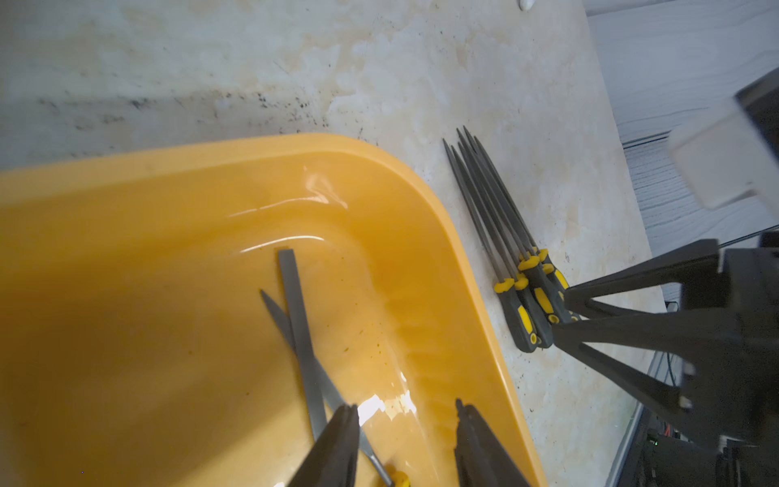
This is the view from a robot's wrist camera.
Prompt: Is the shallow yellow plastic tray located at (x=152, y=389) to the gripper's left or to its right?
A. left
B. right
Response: A

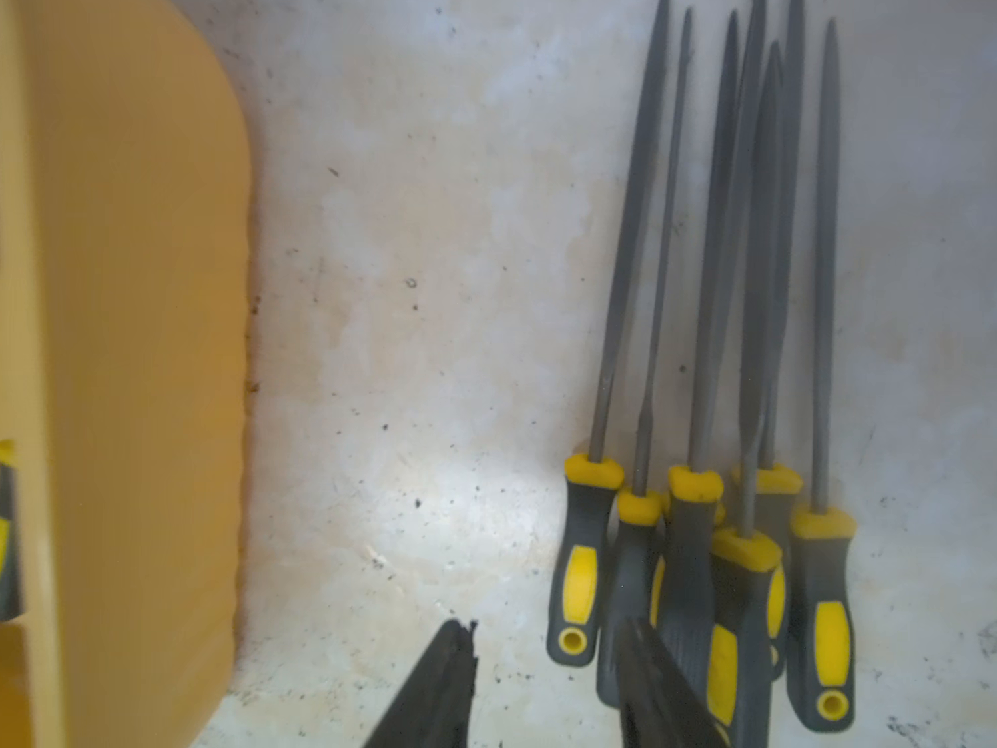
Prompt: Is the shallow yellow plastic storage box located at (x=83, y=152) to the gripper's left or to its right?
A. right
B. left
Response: B

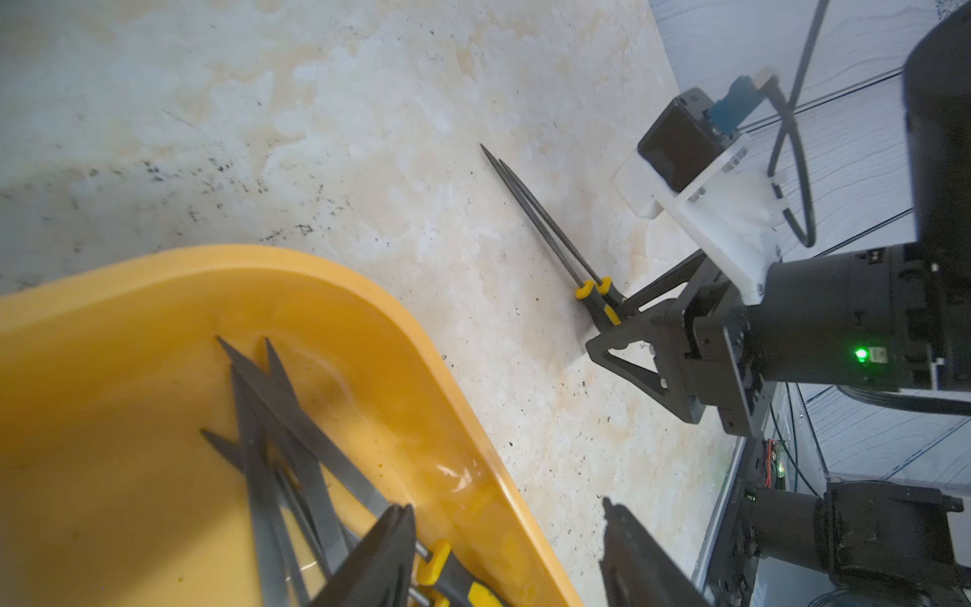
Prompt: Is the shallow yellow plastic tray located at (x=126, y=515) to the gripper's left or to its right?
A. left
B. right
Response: A

